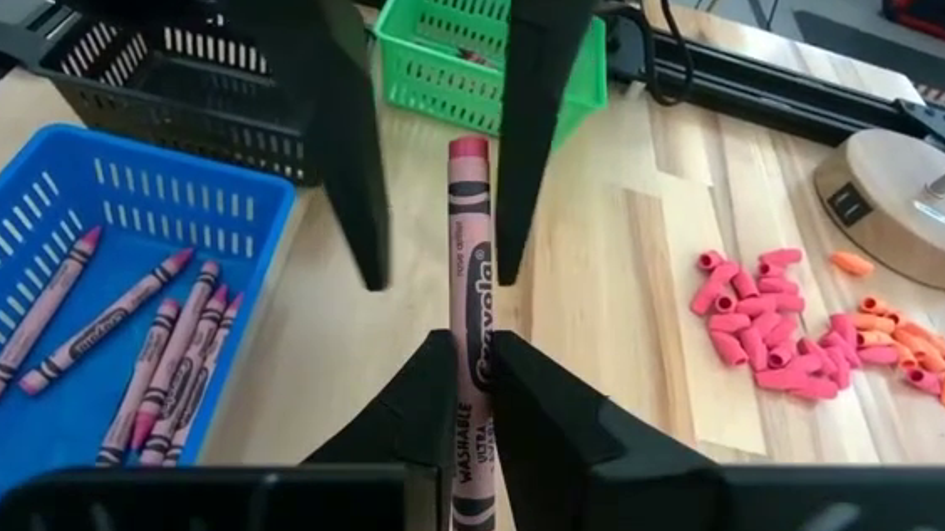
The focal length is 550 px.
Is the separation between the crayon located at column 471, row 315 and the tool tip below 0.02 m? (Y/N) Y
